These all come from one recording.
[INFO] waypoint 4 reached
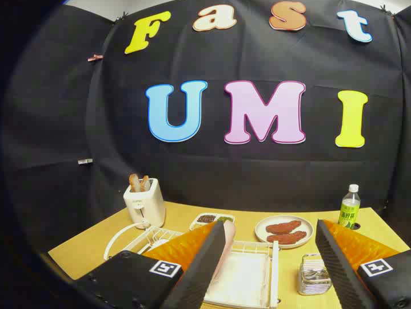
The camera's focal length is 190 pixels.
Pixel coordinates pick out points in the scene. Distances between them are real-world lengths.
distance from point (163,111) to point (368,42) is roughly 44.0 inches
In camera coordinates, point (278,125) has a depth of 28.5 inches.
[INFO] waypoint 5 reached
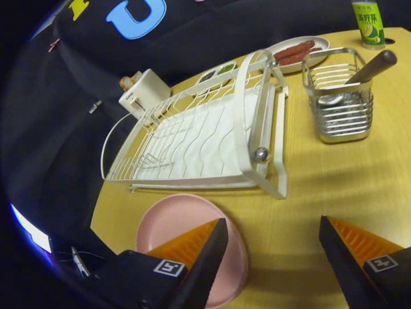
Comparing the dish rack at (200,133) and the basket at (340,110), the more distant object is the dish rack.
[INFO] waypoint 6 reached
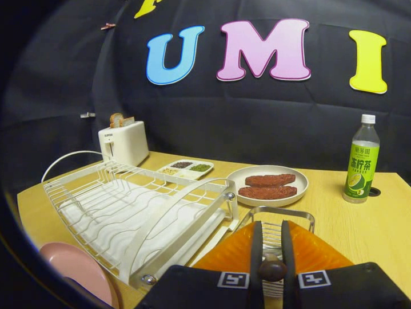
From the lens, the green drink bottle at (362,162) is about 10.3 inches away.
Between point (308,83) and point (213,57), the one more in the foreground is point (308,83).
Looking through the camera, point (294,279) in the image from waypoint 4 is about 13.2 inches away.
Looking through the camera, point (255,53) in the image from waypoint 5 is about 8.2 inches away.
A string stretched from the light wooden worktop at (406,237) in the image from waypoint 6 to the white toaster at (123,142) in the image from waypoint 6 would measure 30.1 inches.
